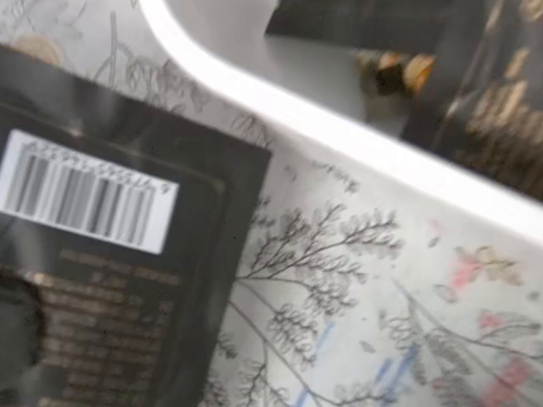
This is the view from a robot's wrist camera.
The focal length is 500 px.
**Tell me the distance from the viewpoint to pixel (153, 19). Answer in cm. Leave out the unit.**
11.7

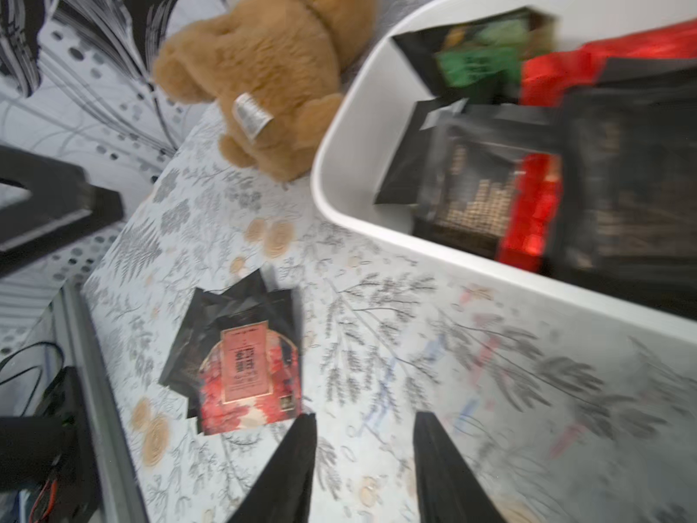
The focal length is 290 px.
**Tell me the distance from the viewpoint to pixel (112, 78). Answer in cm. Leave out the unit.**
48.5

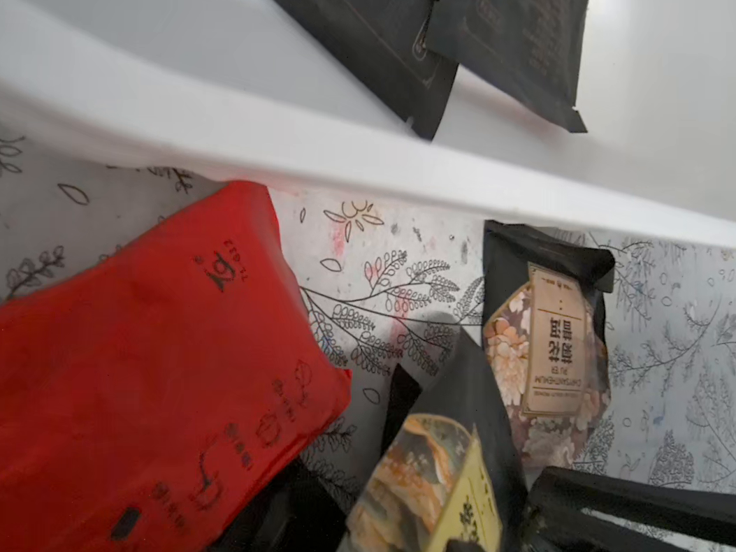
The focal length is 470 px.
**Tell me the distance from the viewpoint to pixel (370, 260). Answer in cm. Leave out the unit.**
13.3

